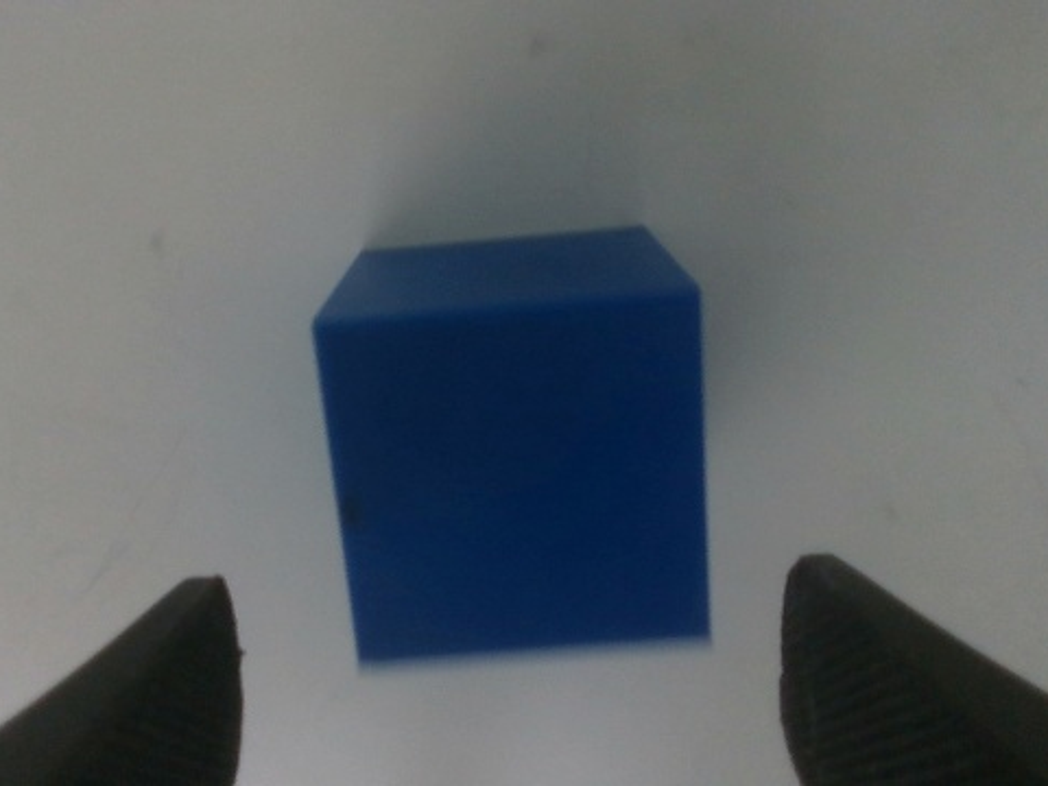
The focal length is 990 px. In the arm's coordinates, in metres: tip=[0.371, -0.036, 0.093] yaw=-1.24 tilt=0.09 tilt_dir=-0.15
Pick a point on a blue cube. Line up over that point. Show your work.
Blue cube: pixel (507, 348)
Going straight down, the gripper lands at: (507, 579)
Error right in the picture: about 0.001 m
Error up in the picture: about 0.033 m
Picture right, in the arm's axes = (cos(yaw), sin(yaw)) = (cos(-1.24), sin(-1.24)) = (0.325, -0.946)
Picture up, in the arm's axes = (-sin(yaw), cos(yaw)) = (0.946, 0.325)
Move = error right * picture right + error up * picture up = 0.001 * (0.325, -0.946) + 0.033 * (0.946, 0.325) = (0.032, 0.010) m
New position = tip + move = (0.371, -0.036) + (0.032, 0.010) = (0.403, -0.026) m
Length of the move = sqrt(0.032^2 + 0.010^2) = 0.034 m
Lined up before the move (within 0.02 m)? 0.034 >= 0.02, so no
